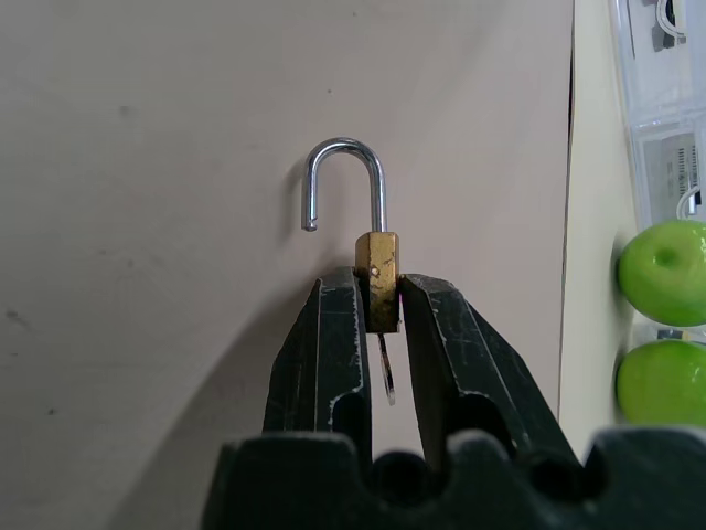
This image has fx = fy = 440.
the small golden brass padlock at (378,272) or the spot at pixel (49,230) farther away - the small golden brass padlock at (378,272)
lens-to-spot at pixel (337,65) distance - 113mm
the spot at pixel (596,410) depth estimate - 267mm
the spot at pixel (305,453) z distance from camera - 55mm
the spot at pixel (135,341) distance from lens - 74mm
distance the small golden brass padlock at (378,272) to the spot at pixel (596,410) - 236mm
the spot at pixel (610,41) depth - 333mm
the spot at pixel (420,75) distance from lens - 143mm
